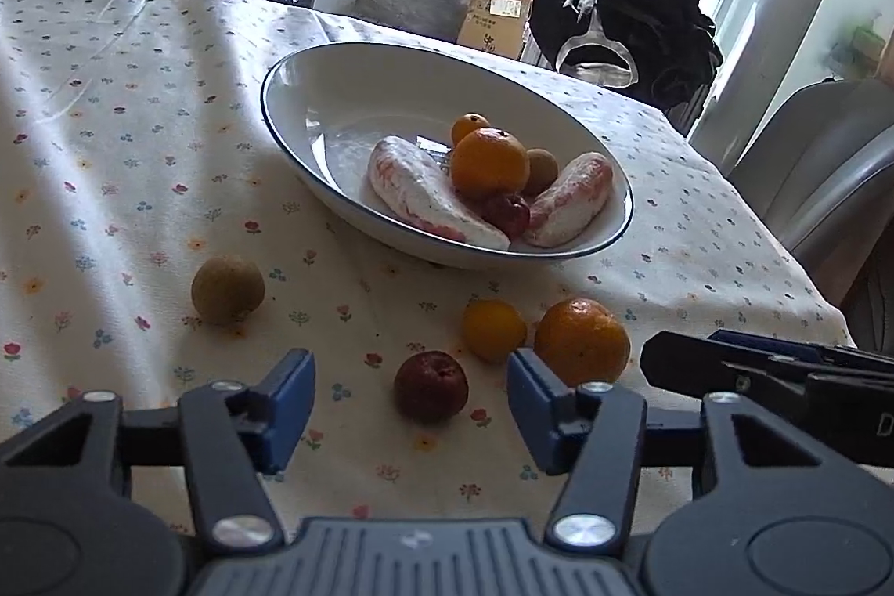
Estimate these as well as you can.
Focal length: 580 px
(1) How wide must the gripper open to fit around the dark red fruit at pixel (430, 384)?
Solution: 0.026 metres
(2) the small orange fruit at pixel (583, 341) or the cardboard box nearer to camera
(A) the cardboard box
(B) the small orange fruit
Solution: (B)
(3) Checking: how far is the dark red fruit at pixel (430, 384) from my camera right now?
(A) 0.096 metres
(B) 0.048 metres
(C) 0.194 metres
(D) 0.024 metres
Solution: (C)
